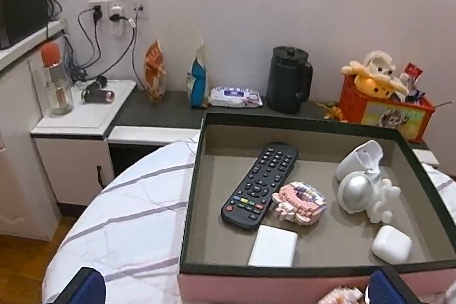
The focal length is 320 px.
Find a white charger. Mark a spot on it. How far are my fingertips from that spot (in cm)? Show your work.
Where the fingertips would meet: at (233, 261), depth ~ 13.1 cm
White charger: at (272, 246), depth ~ 29.3 cm
Forward = object depth - fingertip depth = 29.3 - 13.1 = 16.2 cm
Right of the fingertips ~ 3.6 cm
Down from the fingertips ~ 2.9 cm
Distance = sqrt(forward**2 + right**2 + down**2) = sqrt(16.2**2 + 3.6**2 + 2.9**2) = 16.8 cm
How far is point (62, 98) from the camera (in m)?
0.99
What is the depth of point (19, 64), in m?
0.82
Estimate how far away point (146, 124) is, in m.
1.05
